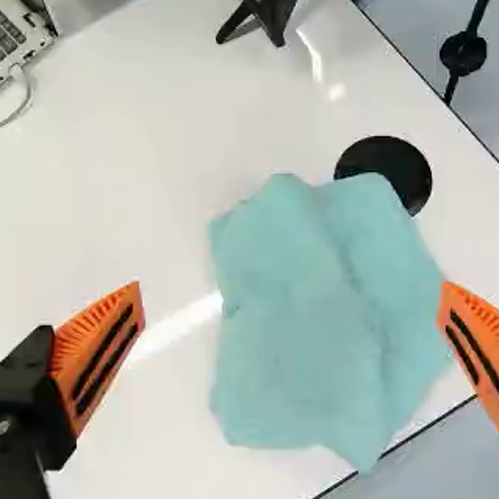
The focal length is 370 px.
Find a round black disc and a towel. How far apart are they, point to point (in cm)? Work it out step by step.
Round black disc: pixel (393, 158), depth: about 35.0 cm
Towel: pixel (330, 349), depth: about 27.0 cm
Gap across the image: about 16.4 cm
Depth gap = 35.0 - 27.0 = 8.0 cm
Distance = sqrt(gap across the image^2 + depth gap^2) = sqrt(16.4^2 + 8.0^2) = 18.2 cm
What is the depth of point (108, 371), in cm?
15.2
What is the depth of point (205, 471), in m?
0.28
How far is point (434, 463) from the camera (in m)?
0.91
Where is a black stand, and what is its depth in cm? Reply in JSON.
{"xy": [463, 52], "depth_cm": 38.9}
